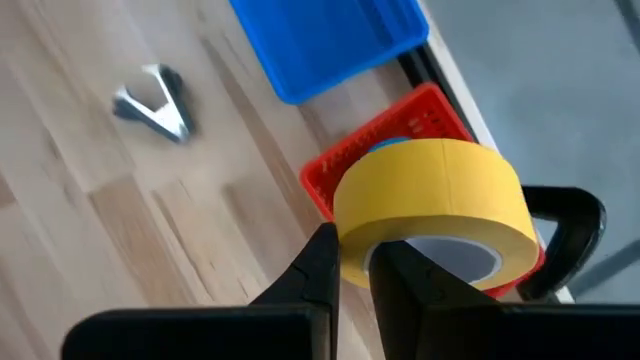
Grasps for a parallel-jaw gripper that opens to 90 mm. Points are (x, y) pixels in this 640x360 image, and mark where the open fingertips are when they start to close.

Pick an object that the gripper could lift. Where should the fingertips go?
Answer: [[124, 86], [205, 122]]

